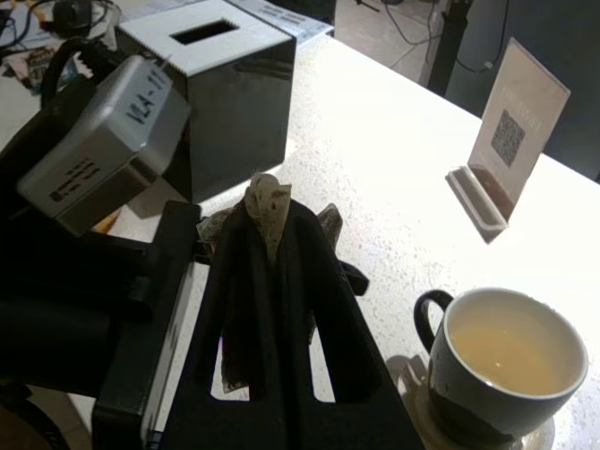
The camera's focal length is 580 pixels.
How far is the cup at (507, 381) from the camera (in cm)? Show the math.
Physical size ≈ 10.4 cm
Opposite edges: (492, 287), (517, 439)
Size in pixels = sqrt((517 - 492)^2 + (439 - 287)^2) = 154 px
Distance from the camera = focal length * physical size / size in pixels = 580 * 10.4 / 154 = 39.2 cm
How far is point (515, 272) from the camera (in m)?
0.552
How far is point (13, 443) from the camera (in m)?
1.286
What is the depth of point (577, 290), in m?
0.535
